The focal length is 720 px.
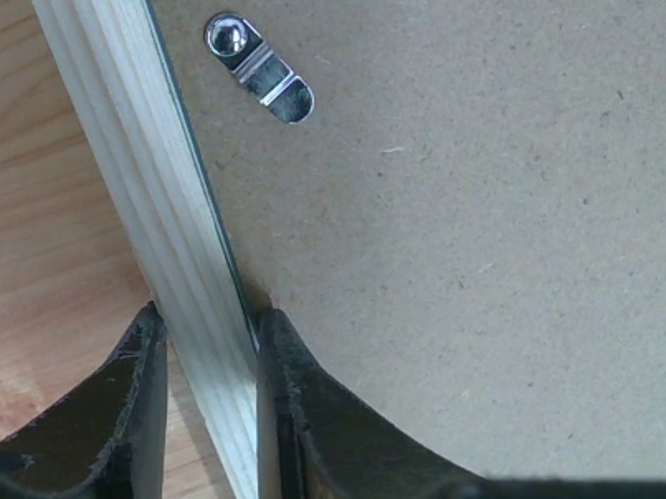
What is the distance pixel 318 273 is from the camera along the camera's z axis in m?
0.160

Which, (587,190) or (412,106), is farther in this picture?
(587,190)

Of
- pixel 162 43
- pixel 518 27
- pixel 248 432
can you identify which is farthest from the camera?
pixel 248 432

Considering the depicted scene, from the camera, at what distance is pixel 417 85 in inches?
5.65

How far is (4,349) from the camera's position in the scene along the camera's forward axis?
146 mm

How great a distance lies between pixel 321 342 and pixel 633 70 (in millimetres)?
88

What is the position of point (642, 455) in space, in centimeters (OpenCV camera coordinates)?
(8.9, 6.0, 22.5)

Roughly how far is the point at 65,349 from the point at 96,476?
9.4cm

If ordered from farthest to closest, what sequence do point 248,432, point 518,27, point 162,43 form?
1. point 248,432
2. point 518,27
3. point 162,43

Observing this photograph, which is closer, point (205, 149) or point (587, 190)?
point (205, 149)

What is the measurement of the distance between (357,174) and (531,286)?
5.7cm

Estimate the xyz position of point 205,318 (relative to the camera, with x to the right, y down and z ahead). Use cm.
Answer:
(-2.7, 1.4, 14.9)

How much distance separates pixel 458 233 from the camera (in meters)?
0.166

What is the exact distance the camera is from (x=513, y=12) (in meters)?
0.142

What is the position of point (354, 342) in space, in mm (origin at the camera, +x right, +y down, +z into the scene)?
(4, 22, 174)

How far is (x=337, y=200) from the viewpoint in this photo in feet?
0.500

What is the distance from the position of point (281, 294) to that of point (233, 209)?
25 millimetres

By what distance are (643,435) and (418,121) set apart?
129 millimetres

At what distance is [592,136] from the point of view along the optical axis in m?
0.162

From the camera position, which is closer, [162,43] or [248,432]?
[162,43]

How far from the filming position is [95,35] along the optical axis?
0.370ft

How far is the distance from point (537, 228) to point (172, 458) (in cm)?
10.5

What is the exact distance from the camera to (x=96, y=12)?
0.111 meters
